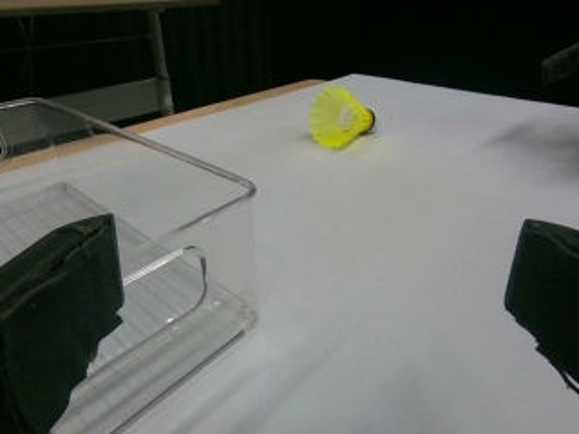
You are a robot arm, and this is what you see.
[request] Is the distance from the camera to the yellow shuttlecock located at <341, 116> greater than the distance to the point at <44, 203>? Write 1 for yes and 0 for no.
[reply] 1
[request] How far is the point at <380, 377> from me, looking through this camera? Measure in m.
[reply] Approximately 0.180 metres
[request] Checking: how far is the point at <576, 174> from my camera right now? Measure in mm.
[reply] Approximately 369 millimetres
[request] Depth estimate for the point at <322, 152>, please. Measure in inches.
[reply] Approximately 15.9 inches
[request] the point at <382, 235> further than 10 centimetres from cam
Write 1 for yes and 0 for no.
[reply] 1
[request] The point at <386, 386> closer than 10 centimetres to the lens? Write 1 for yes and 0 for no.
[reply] 0
